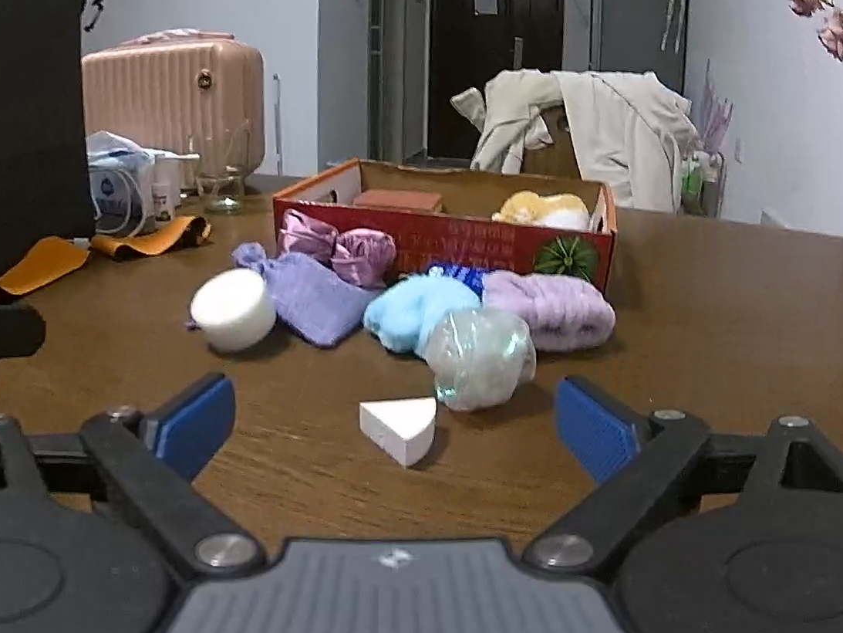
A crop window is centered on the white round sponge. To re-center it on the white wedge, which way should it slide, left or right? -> Right
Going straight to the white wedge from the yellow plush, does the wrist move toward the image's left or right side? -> Left
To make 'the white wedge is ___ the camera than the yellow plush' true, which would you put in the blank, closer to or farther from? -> Closer to
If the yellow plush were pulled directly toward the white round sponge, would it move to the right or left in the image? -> Left
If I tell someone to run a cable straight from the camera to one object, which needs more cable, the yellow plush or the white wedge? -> The yellow plush
